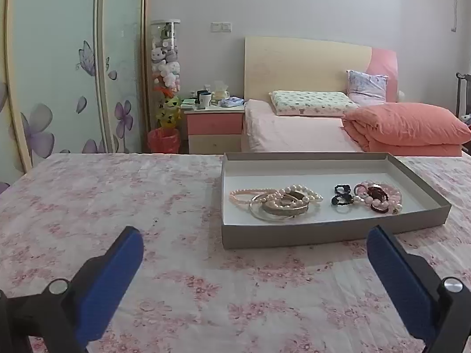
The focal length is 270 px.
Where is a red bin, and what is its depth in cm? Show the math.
Position in the image: (164, 139)
Edge pixels: (148, 140), (180, 140)
Size in pixels = 180 - 148 = 32 px
Physical size ≈ 25.2 cm
Depth = focal length · physical size / size in pixels = 270 · 25.2 / 32 = 212.6 cm
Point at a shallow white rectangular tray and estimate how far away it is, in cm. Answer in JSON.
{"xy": [319, 171], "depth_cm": 48.8}
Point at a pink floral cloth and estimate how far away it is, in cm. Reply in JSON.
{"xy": [292, 341], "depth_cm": 18.8}
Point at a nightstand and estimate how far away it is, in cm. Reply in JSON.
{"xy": [213, 127], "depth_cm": 211.9}
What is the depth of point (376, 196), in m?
0.390
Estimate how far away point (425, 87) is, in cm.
251.2
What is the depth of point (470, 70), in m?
2.390
